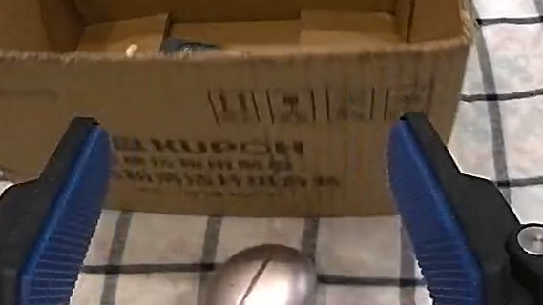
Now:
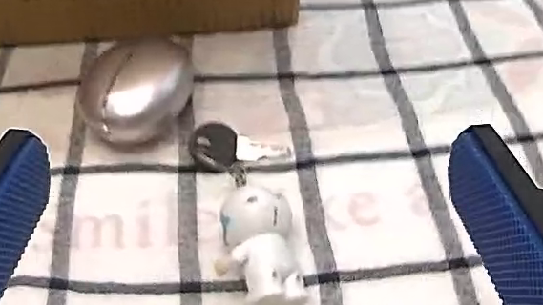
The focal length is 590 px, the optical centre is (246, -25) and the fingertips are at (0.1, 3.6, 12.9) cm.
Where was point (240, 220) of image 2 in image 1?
out of view
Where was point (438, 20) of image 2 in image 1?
out of view
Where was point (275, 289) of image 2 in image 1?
out of view
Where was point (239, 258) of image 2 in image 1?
out of view
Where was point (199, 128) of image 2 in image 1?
out of view
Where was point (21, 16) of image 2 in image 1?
[139, 198]
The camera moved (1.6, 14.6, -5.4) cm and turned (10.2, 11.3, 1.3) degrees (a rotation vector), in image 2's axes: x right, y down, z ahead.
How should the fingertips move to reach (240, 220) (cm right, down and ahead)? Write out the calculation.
Match in image 1: out of view, so can't triangulate
Estimated depth ~ 19.9 cm
Right of the camera ~ -0.2 cm
Down from the camera ~ 8.8 cm
From the fingertips = (right, down, depth) - fingertips = (-0.2, 8.8, 19.9) - (0.1, 3.6, 12.9) = (-0.3, 5.2, 7.0) cm
Between the fingers? no
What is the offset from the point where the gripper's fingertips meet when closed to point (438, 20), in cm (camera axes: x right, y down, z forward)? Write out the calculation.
Match in image 1: out of view, so can't triangulate
Estimated depth ~ 32.7 cm
Right of the camera ~ 11.1 cm
Down from the camera ~ 2.6 cm
From the fingertips = (right, down, depth) - fingertips = (11.1, 2.6, 32.7) - (0.1, 3.6, 12.9) = (11.0, -1.0, 19.8) cm
Between the fingers? no
